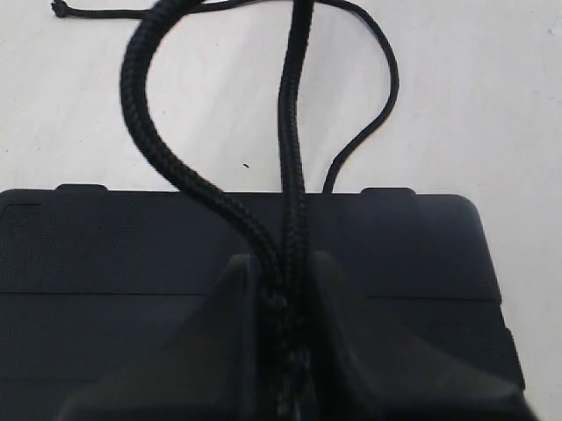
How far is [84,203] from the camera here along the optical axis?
0.778 feet

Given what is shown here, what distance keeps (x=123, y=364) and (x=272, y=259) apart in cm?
11.7

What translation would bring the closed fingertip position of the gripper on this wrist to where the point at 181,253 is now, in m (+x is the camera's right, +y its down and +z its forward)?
(-0.051, -0.001, 0.099)

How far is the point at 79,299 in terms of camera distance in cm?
20.6

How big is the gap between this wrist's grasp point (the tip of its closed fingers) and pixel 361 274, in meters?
0.101

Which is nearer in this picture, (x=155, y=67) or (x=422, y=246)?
(x=422, y=246)

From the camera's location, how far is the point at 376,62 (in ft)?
1.313

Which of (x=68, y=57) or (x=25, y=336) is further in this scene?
(x=68, y=57)

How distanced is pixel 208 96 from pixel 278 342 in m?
0.295

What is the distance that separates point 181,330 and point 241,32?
0.386 m

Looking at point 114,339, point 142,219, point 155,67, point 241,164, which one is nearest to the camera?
point 114,339

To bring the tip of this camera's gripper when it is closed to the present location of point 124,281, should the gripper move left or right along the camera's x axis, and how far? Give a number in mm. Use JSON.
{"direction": "left", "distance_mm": 77}

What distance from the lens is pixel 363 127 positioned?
356 millimetres

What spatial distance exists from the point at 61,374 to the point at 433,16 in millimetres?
437

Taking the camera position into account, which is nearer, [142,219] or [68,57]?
[142,219]

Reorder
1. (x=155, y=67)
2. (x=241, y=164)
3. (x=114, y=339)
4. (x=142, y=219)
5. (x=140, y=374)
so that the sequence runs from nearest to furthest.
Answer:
1. (x=140, y=374)
2. (x=114, y=339)
3. (x=142, y=219)
4. (x=241, y=164)
5. (x=155, y=67)

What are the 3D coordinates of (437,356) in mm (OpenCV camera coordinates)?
(24, 25, 67)

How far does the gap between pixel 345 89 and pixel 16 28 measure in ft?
1.035

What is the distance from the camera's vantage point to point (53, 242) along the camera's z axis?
0.733 ft

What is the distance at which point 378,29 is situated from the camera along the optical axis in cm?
42.1

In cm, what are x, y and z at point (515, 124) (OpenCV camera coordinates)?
(19.6, -5.6, 36.2)

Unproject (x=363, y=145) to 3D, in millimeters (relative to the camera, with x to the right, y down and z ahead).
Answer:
(68, -37, 346)

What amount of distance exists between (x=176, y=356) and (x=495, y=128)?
0.357 m

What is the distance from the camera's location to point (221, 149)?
1.114ft

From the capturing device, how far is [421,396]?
0.173 feet

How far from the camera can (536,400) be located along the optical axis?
243mm

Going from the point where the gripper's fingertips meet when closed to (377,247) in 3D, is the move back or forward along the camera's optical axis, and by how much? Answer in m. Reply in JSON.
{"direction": "forward", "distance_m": 0.101}
